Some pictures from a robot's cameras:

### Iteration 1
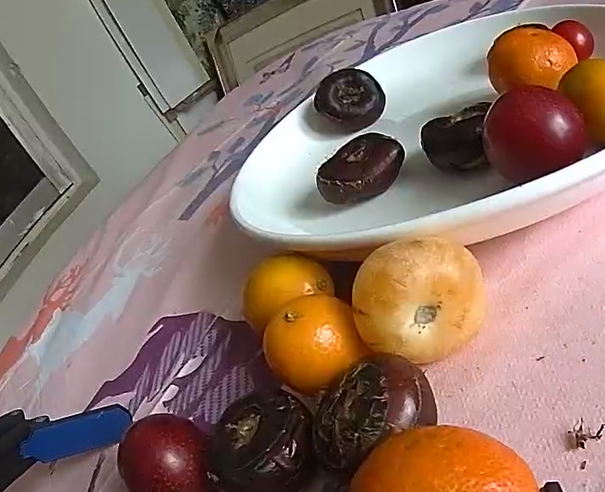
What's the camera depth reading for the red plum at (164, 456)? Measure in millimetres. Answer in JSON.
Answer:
{"estimate_mm": 166}
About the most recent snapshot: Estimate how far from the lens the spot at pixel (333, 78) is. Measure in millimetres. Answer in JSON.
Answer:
{"estimate_mm": 335}

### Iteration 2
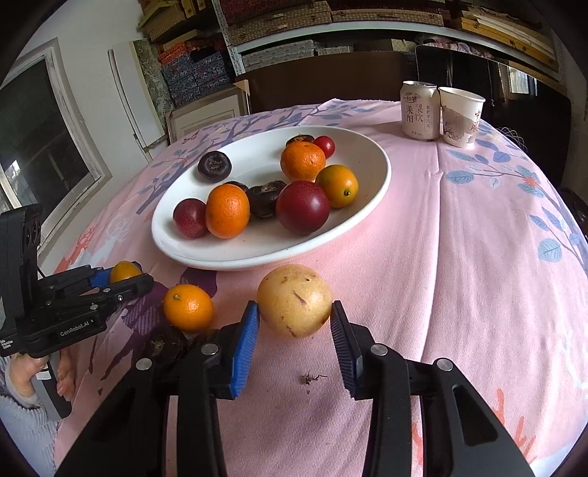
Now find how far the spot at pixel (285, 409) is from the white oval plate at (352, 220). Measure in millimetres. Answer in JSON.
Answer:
{"estimate_mm": 122}
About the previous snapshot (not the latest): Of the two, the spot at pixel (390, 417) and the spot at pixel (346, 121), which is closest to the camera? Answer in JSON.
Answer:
{"estimate": "spot at pixel (390, 417)"}
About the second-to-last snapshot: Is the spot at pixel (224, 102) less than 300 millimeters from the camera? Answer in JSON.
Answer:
{"estimate": false}

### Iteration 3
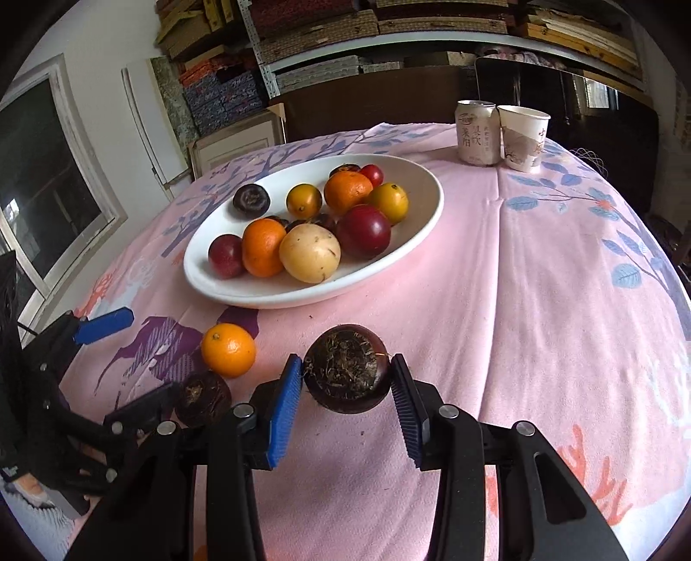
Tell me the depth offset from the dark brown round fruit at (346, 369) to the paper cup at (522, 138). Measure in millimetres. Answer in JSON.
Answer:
{"estimate_mm": 131}
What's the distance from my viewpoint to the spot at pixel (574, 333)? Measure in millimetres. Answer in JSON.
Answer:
{"estimate_mm": 120}

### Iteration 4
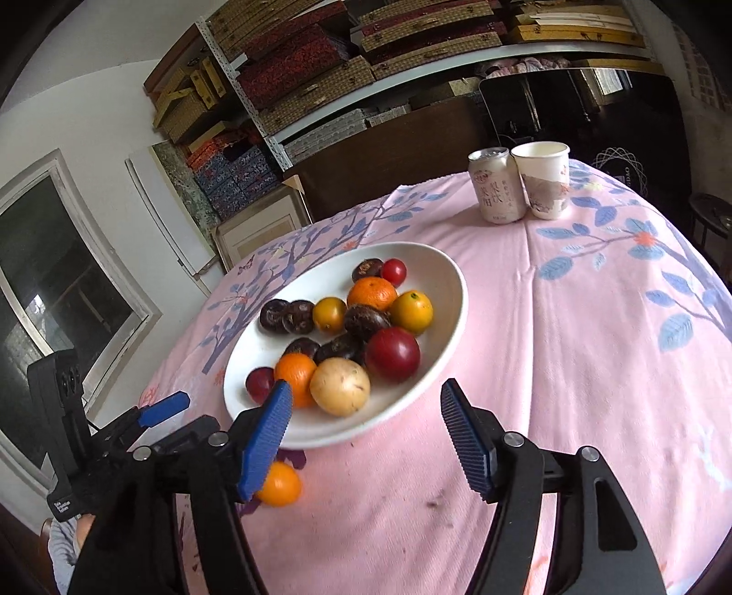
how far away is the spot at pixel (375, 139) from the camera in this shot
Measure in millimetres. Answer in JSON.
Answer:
{"estimate_mm": 979}
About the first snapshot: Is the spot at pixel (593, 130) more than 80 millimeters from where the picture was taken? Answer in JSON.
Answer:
{"estimate": true}
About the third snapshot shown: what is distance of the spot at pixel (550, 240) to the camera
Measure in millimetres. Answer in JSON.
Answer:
{"estimate_mm": 174}

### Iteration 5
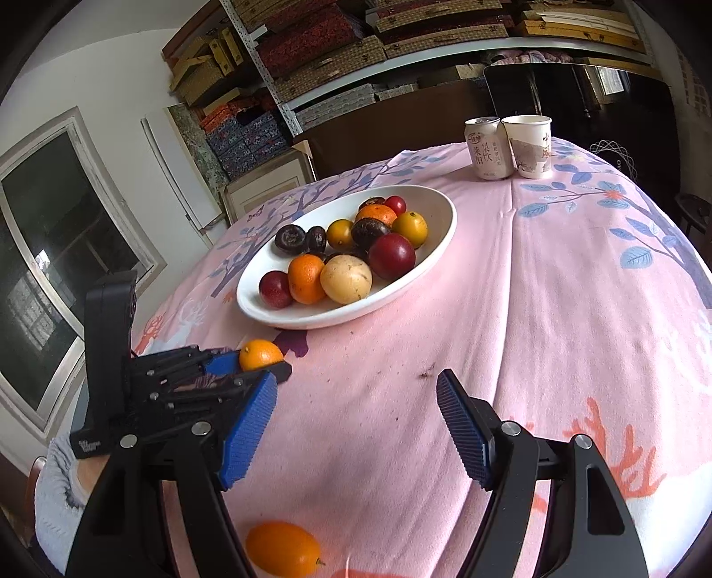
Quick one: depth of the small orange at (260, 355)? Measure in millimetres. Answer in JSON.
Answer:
{"estimate_mm": 198}
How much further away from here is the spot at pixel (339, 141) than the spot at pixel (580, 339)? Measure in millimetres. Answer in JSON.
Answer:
{"estimate_mm": 972}
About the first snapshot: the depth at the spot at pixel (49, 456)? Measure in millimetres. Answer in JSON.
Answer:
{"estimate_mm": 220}

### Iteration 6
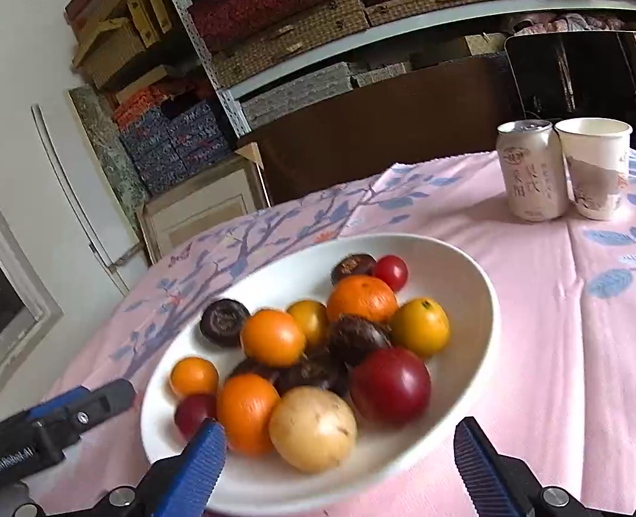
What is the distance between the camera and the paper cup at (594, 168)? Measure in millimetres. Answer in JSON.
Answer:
{"estimate_mm": 240}
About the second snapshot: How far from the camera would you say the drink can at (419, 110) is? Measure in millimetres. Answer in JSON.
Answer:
{"estimate_mm": 243}
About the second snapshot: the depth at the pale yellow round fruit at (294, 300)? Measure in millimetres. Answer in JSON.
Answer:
{"estimate_mm": 108}
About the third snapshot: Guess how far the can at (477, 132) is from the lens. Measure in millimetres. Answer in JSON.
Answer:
{"estimate_mm": 268}
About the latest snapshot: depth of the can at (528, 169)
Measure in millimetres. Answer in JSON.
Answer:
{"estimate_mm": 283}
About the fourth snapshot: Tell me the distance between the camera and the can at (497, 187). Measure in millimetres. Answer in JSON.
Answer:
{"estimate_mm": 286}
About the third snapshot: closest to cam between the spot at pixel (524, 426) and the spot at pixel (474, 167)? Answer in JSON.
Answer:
{"estimate": "spot at pixel (524, 426)"}
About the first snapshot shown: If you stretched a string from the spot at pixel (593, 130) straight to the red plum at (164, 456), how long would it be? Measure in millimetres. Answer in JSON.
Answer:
{"estimate_mm": 208}
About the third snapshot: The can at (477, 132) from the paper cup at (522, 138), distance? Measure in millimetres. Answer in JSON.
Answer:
{"estimate_mm": 61}
